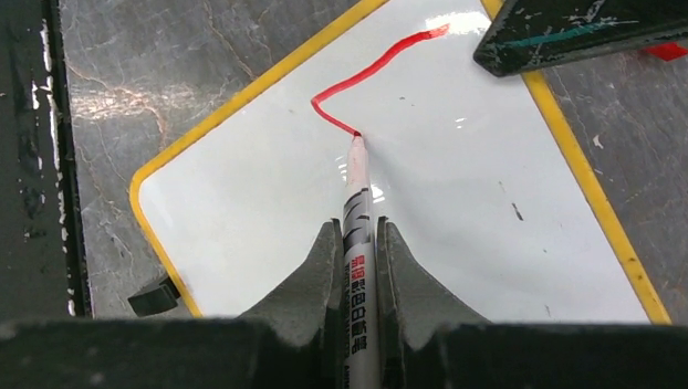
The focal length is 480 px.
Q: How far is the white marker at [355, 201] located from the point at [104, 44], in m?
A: 0.212 metres
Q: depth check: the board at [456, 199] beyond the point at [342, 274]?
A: yes
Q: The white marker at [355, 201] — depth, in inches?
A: 6.2 inches
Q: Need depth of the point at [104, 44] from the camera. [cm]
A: 28.4 centimetres
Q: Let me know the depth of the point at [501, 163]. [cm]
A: 16.9 centimetres
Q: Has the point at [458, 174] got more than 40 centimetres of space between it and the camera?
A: no
